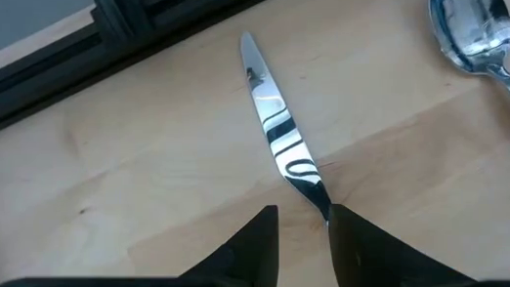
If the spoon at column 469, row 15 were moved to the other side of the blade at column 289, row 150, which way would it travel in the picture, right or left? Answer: left
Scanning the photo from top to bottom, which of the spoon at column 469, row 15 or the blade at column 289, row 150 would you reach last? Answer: the blade
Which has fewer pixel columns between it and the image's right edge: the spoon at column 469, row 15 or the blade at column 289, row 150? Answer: the spoon
